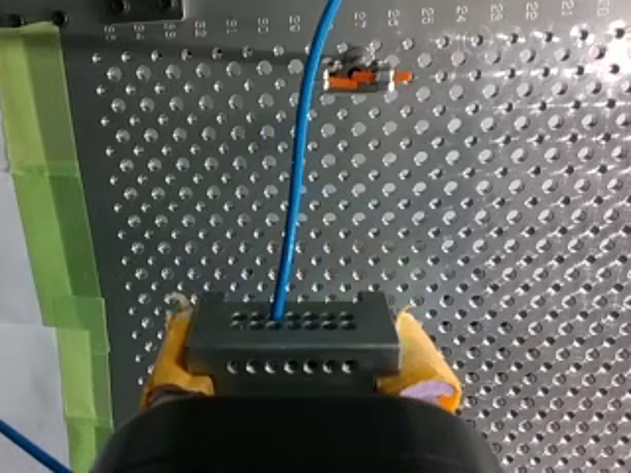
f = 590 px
**Question:** Of pixel <10, 418> and pixel <60, 67>, which sits deeper in the scene?
**Answer:** pixel <10, 418>

**Question:** What distance is there between pixel <176, 95> and pixel <424, 119>?
**Answer:** 6.4 inches

**Question:** Please tell me the depth of pixel <355, 180> as seen from the camera.
**Answer:** 15.7 inches

**Question:** At what distance from the camera does pixel <424, 119> appear?
**Answer:** 15.1 inches

**Question:** What is the distance between the camera and pixel <68, 58>?
**Answer:** 15.2 inches

**Question:** Using depth, how far is pixel <68, 58> from pixel <574, 188>?
**Answer:** 13.4 inches

**Question:** Could you work out the distance between pixel <10, 418> and pixel <60, 67>?
**Answer:** 11.6 inches

